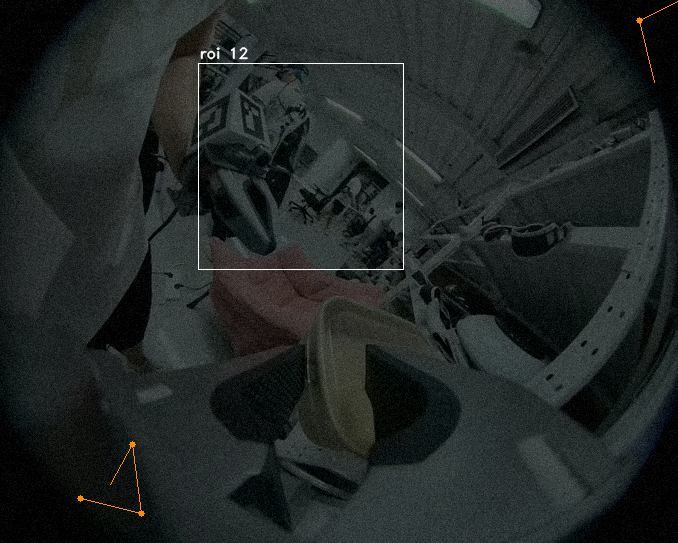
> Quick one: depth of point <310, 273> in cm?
103cm
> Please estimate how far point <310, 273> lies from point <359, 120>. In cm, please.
418cm
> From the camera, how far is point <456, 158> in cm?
212cm
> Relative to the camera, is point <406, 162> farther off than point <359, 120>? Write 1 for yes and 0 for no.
1
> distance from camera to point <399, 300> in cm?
116cm
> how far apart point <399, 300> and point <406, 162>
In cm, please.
417cm
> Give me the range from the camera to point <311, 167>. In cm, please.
461cm
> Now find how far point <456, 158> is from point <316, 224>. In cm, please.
330cm
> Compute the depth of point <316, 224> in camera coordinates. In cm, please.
392cm
